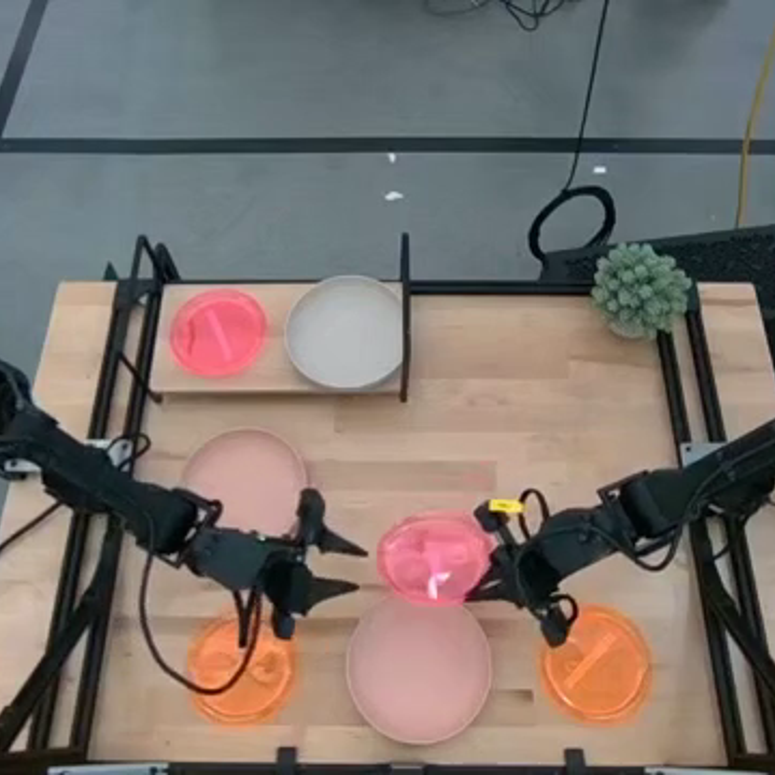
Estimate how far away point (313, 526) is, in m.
0.800
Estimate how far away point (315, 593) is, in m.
0.842
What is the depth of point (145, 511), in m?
0.751
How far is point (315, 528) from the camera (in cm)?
80.2
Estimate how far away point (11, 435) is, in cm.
66.5
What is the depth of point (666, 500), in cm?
72.8
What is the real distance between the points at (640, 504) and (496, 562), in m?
0.179
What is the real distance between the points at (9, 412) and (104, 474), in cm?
12.8
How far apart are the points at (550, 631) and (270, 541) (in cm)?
33.9
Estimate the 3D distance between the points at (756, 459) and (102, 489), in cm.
67.3
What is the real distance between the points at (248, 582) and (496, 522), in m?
0.296
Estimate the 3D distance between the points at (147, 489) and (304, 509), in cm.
17.7
